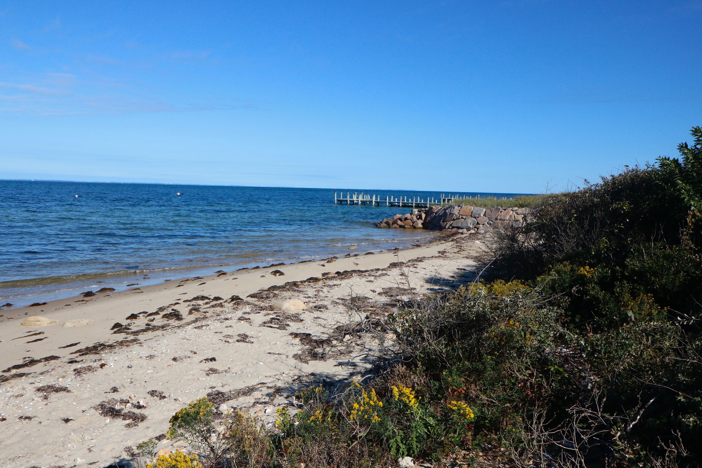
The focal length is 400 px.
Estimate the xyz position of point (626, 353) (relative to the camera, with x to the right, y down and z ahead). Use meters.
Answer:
(2.55, 1.11, 3.71)

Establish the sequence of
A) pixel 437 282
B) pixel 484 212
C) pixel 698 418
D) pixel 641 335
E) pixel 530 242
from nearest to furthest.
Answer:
1. pixel 698 418
2. pixel 641 335
3. pixel 530 242
4. pixel 437 282
5. pixel 484 212

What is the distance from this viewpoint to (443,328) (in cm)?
452

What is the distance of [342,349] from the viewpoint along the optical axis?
651 cm

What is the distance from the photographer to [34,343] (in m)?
7.38

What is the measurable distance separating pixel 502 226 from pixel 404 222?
865 inches

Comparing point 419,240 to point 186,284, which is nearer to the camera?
point 186,284

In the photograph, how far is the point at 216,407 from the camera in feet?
15.6

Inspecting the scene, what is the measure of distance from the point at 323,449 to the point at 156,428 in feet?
7.79

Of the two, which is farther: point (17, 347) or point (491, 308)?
point (17, 347)

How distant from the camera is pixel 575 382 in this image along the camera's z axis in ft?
12.3

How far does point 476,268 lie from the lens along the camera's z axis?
1272 cm

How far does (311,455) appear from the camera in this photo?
3.08 m

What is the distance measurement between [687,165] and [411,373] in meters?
5.14

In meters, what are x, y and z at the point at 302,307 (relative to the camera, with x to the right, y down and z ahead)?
(-1.09, 1.66, 9.00)

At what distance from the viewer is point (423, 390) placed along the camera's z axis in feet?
13.1

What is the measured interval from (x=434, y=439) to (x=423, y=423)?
148 millimetres

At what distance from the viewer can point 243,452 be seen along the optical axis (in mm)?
3211

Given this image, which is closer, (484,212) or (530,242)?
(530,242)

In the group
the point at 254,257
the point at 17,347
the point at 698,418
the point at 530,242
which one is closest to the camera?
the point at 698,418

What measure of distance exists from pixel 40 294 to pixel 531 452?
12.7 meters

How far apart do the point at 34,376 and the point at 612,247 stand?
9.02m

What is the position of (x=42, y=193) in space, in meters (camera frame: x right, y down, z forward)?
(-51.64, -6.72, 67.06)
